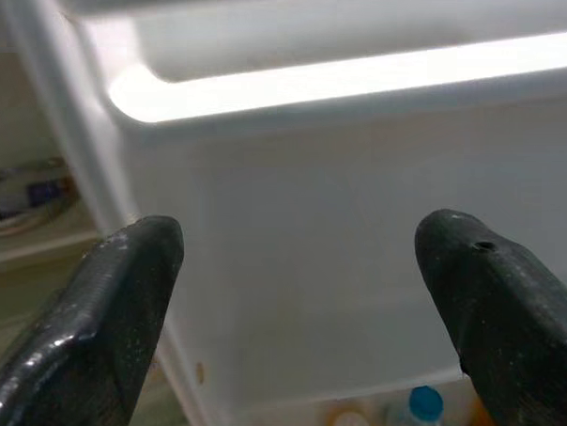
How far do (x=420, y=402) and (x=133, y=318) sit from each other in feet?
1.249

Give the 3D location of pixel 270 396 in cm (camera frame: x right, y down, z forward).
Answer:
(-0.9, 13.2, 27.5)

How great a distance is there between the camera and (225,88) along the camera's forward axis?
0.137 m

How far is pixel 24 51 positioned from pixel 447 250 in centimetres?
14.7

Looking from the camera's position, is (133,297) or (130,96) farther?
(130,96)

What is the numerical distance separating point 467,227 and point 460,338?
0.024 meters

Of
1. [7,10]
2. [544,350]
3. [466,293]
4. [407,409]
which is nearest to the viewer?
[544,350]

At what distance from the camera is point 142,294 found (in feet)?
0.235

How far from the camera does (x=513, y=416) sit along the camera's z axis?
0.214 ft

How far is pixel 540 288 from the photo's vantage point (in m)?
0.063

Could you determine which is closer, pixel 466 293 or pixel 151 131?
pixel 466 293

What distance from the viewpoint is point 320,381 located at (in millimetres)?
280

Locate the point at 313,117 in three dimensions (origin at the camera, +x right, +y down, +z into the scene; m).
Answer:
(0.010, -0.034, 0.136)

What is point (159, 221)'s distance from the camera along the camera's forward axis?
91 mm

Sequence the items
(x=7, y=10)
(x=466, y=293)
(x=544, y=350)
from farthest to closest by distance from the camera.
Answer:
(x=7, y=10) → (x=466, y=293) → (x=544, y=350)

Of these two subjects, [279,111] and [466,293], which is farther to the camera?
[279,111]

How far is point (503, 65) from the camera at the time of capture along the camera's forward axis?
140 millimetres

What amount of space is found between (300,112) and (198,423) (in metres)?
0.233

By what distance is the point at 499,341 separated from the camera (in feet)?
0.223

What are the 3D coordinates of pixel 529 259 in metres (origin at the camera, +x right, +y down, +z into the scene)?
(0.046, 0.008, 0.071)

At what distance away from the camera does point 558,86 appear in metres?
0.139

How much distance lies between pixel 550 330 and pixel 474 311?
18 millimetres

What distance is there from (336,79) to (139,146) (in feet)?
0.249
